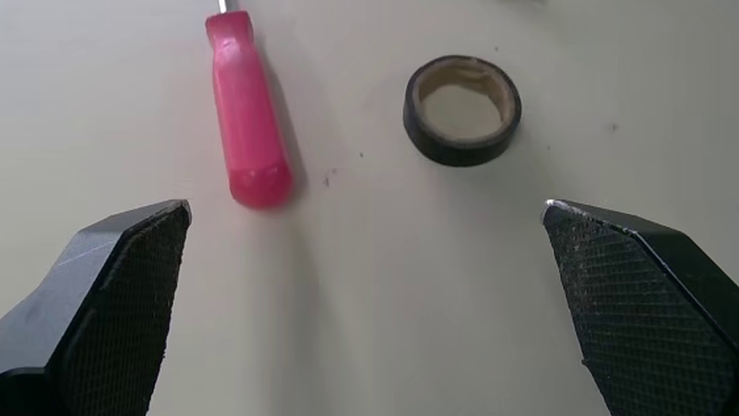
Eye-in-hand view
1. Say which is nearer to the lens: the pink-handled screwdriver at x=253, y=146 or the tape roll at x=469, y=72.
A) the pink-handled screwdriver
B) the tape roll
A)
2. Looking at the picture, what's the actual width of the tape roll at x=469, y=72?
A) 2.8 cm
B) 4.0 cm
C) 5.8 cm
B)
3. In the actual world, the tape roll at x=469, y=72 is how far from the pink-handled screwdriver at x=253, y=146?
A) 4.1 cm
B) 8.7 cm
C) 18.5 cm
B)
